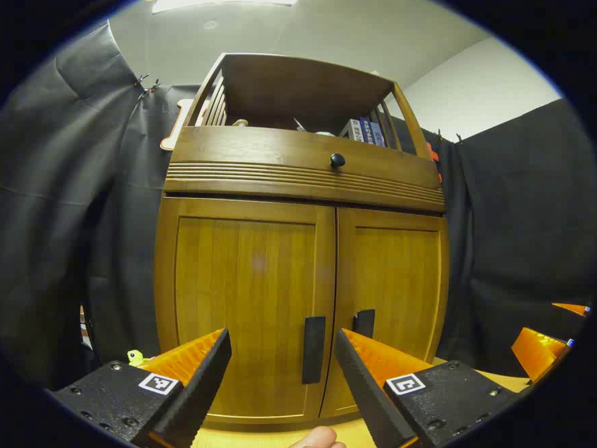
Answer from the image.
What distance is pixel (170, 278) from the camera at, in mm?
234
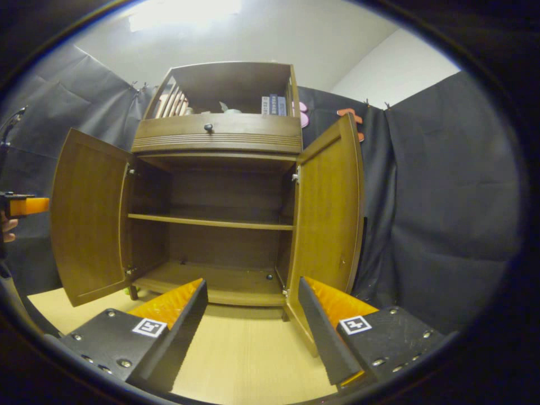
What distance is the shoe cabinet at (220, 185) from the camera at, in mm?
829
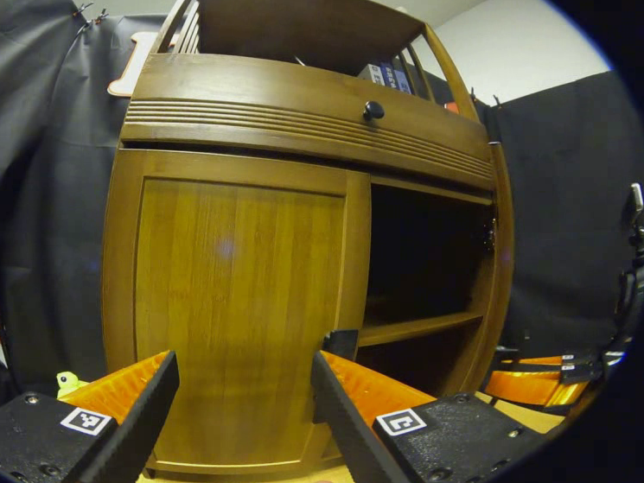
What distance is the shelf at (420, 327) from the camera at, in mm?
341
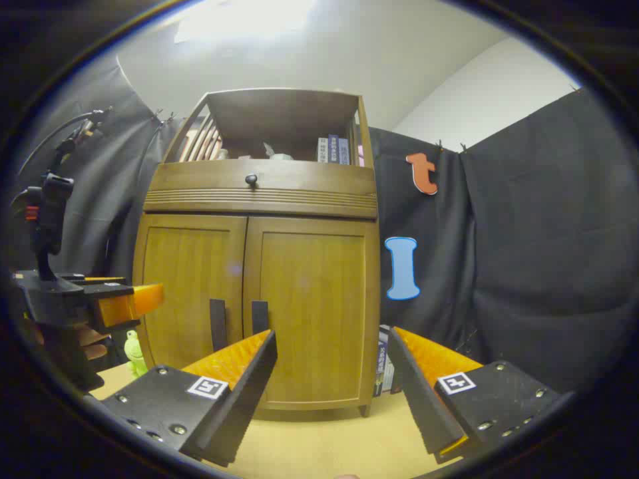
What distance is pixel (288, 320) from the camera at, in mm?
396
